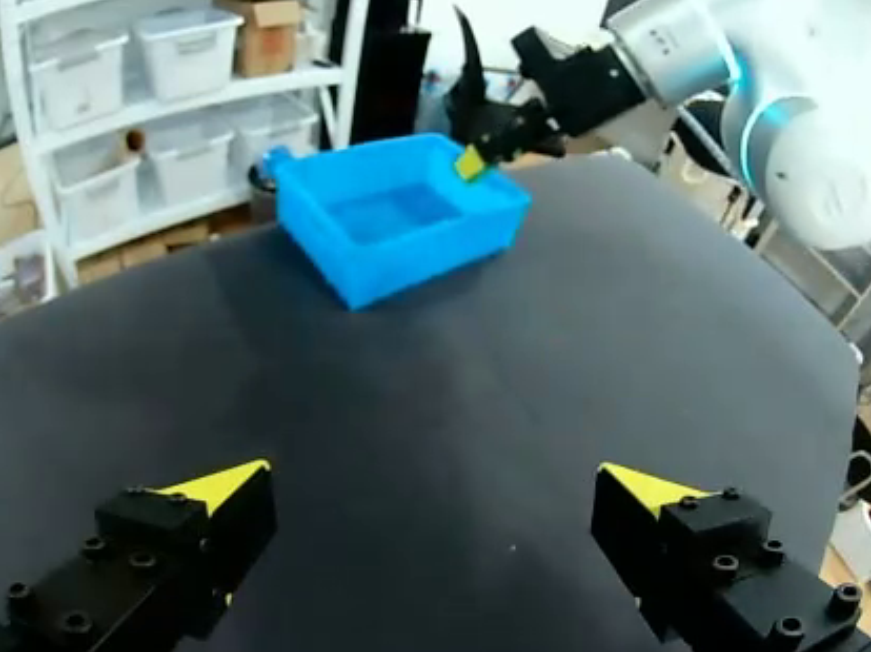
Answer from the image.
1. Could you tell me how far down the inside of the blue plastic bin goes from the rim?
3 in
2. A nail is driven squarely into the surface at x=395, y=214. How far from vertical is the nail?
3°
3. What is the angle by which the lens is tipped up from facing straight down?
44°
